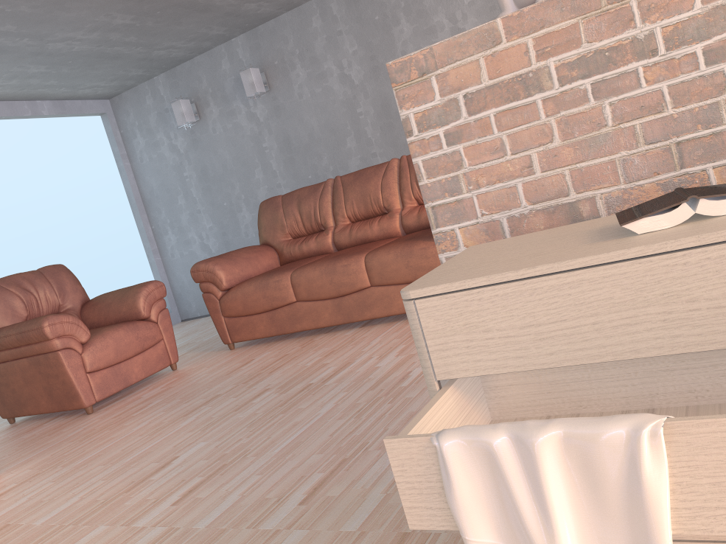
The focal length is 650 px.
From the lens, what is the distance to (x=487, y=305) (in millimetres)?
1025

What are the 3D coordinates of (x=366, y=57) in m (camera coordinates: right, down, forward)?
(0.03, -1.77, 5.42)

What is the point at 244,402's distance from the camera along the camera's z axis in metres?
3.09

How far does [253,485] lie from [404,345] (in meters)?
1.38

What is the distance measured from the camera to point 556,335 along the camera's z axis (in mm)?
984

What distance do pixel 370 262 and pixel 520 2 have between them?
2530mm

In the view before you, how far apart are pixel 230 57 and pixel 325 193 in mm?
2119

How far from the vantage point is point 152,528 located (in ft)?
6.47

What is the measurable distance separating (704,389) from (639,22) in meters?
0.69

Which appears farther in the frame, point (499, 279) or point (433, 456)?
point (499, 279)

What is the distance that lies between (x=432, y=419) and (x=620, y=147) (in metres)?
0.69

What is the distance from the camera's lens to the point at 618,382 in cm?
110

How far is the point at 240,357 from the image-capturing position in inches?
165

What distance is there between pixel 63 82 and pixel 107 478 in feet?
14.6

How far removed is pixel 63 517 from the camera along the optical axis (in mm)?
2283

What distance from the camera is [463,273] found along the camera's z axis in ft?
3.63

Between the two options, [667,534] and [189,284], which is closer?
[667,534]

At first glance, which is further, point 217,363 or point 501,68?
point 217,363

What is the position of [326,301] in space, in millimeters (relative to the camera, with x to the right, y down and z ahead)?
(-225, 181, 4068)

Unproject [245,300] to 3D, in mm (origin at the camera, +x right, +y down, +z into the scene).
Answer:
(-777, 188, 4337)

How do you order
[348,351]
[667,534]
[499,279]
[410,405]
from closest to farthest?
[667,534]
[499,279]
[410,405]
[348,351]

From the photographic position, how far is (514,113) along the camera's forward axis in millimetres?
1385

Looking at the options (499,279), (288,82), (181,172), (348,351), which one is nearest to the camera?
(499,279)
